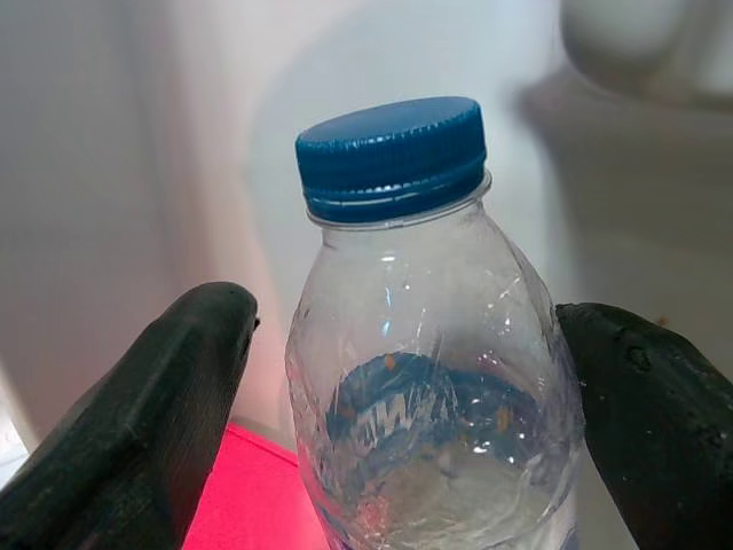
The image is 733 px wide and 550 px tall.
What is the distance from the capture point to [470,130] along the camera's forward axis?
0.064 m

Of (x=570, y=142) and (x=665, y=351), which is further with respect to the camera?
(x=570, y=142)

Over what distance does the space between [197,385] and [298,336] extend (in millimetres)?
22

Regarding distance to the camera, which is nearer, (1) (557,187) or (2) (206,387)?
(2) (206,387)

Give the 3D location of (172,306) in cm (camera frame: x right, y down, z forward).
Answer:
(-3.4, 0.6, 8.1)

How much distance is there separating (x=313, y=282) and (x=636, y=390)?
5.6 centimetres

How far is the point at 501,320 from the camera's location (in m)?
0.078

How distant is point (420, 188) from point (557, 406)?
4.6 cm

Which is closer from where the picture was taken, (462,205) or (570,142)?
(462,205)

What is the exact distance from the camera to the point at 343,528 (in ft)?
0.289

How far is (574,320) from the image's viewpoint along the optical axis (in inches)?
3.50

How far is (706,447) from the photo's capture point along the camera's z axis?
6.0 cm

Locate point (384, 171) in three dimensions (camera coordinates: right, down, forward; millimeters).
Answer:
(2, -13, 62)

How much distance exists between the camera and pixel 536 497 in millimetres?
78

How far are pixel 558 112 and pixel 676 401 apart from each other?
0.065m

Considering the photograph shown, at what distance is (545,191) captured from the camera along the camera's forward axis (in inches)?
4.40

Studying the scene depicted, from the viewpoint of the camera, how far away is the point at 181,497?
0.068 meters
